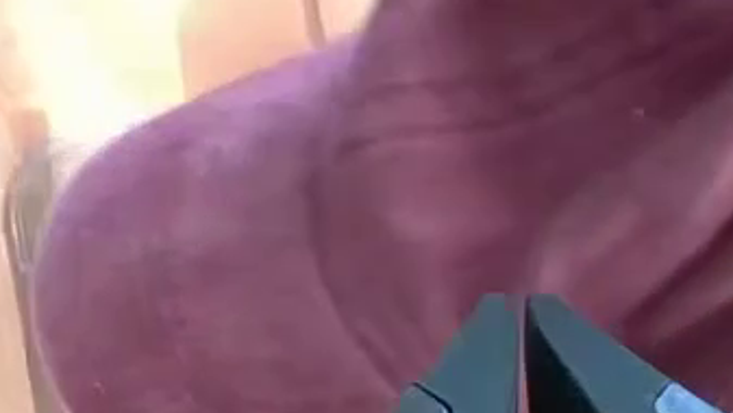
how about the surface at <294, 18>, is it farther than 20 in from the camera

nope

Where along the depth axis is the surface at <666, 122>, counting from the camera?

The surface at <666, 122> sits about 0.128 m away.

